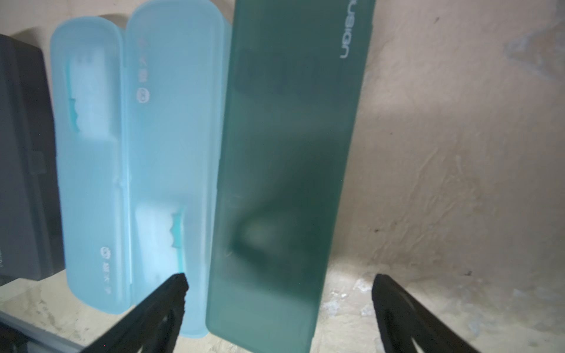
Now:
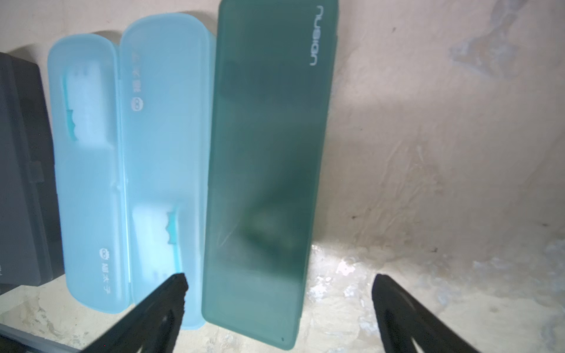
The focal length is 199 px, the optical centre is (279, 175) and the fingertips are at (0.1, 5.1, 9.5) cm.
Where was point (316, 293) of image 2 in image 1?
[329, 309]
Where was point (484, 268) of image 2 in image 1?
[526, 297]
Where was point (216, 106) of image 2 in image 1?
[229, 101]
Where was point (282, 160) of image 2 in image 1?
[299, 163]
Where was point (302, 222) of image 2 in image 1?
[319, 231]
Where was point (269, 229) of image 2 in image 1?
[281, 237]
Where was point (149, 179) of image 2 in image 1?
[154, 177]
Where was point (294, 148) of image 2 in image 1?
[315, 151]
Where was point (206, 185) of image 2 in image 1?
[215, 186]
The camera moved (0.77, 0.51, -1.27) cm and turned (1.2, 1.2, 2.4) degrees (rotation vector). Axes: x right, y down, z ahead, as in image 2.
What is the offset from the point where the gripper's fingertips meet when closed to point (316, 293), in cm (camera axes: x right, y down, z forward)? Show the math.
Same point in image 1: (329, 309)
Lens distortion: small
Corrected for the turn = (329, 309) rotated by (-1.2, -1.2, -2.4) degrees = (331, 312)
Parallax in y = 312 - 293 = 19 px
Pixels from centre = 312 - 175 = 137 px
Depth = (focal length · move down - pixels from centre · move ahead) / parallax = (199 · 0.51 - 137 · (-1.27)) / 19 = (101.49 - (-173.99)) / 19 = 275.48 / 19 = 14.5 cm
Right of the camera ≈ 2.7 cm
Down from the camera ≈ 8.1 cm
Offset = (right, down, depth) - fingertips = (2.7, 8.1, 14.5) - (0.1, 5.1, 9.5) = (2.6, 3.0, 5.0) cm
Would closing now pinch that exact spot? no
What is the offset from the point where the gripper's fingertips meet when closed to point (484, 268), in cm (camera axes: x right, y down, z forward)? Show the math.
Same point in image 1: (526, 297)
Lens distortion: small
Corrected for the turn = (526, 297) rotated by (-1.2, -1.2, -2.4) degrees = (523, 289)
Parallax in x = 523 - 484 = 39 px
Pixels from centre = 523 - 279 = 244 px
Depth = (focal length · move right - pixels from centre · move ahead) / parallax = (199 · 0.77 - 244 · (-1.27)) / 39 = (153.23 - (-309.88)) / 39 = 463.11 / 39 = 11.9 cm
Right of the camera ≈ 12.3 cm
Down from the camera ≈ 5.2 cm
Offset = (right, down, depth) - fingertips = (12.3, 5.2, 11.9) - (0.1, 5.1, 9.5) = (12.2, 0.1, 2.4) cm
Would closing now pinch that exact spot? no
